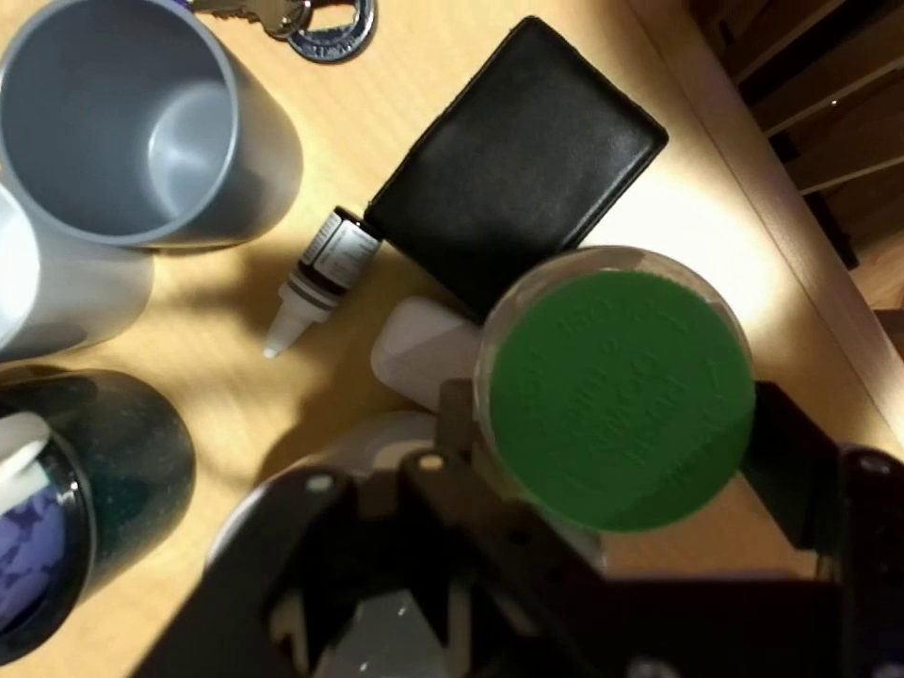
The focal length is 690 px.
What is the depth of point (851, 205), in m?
1.031
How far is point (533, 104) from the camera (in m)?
0.287
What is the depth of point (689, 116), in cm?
30.7
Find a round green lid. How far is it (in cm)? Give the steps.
Position in the image: (620, 379)
Edge pixels: (489, 401), (754, 401)
Size in pixels = 754 - 489 = 265 px
Physical size: about 5.9 cm
Distance = focal length * physical size / size in pixels = 690 * 5.9 / 265 = 15.4 cm
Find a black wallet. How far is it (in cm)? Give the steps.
Position in the image: (507, 182)
Edge pixels: (429, 270), (600, 74)
Size in pixels = sqrt((600 - 429)^2 + (270 - 74)^2) = 260 px
Physical size: about 10.8 cm
Distance = focal length * physical size / size in pixels = 690 * 10.8 / 260 = 28.7 cm
